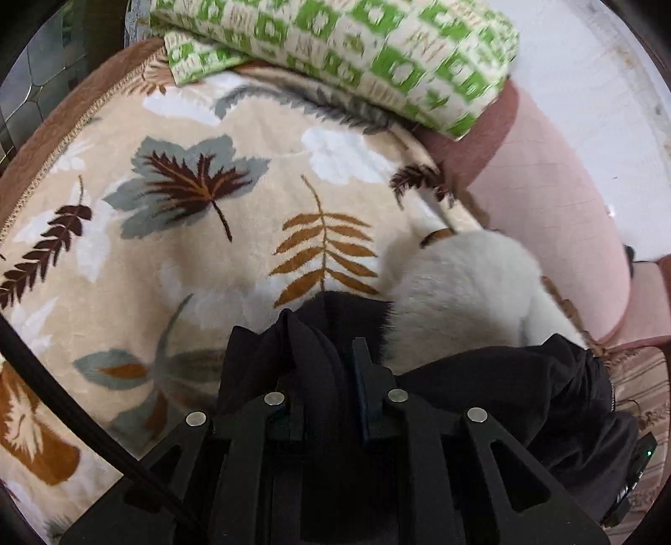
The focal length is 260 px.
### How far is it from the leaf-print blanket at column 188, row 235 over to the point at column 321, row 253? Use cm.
About 11.2 cm apart.

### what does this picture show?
it shows a black gripper at some dark fabric on a leaf-patterned cover, with a fluffy white thing and a green and white patterned item nearby.

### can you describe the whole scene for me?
a black gripper is reaching in from the bottom of the view, up against some dark, crumpled fabric. behind it is a beige cover with a leaf pattern in browns, greys and white, with a fluffy white thing lying on it. a green and white patterned item sits near the top, next to some pink upholstery.

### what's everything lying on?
a beige leaf-print cover

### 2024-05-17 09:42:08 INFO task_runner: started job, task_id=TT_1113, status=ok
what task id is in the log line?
the task id is TT_1113.

